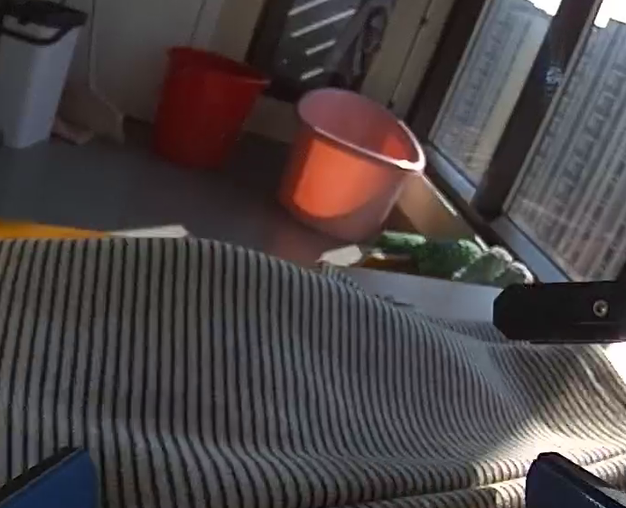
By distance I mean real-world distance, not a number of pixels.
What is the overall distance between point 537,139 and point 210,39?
1.168m

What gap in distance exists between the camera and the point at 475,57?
2.314 metres

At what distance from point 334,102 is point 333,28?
31.8cm

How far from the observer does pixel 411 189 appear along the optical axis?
86.64 inches

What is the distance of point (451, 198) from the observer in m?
2.086

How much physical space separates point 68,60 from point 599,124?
5.023ft

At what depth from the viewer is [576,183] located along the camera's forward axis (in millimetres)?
1660

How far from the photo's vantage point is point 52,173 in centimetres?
185.1

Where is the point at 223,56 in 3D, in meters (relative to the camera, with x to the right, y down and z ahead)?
(-0.315, -0.703, 2.323)

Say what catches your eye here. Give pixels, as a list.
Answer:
- striped knit garment (235, 364)

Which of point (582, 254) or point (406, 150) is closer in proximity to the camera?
point (582, 254)

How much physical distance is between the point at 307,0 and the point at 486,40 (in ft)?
2.122

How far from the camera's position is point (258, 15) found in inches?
90.07

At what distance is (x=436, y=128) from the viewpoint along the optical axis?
2.437 meters

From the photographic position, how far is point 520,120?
1873mm

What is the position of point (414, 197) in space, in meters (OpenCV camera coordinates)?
(0.326, -0.185, 2.173)
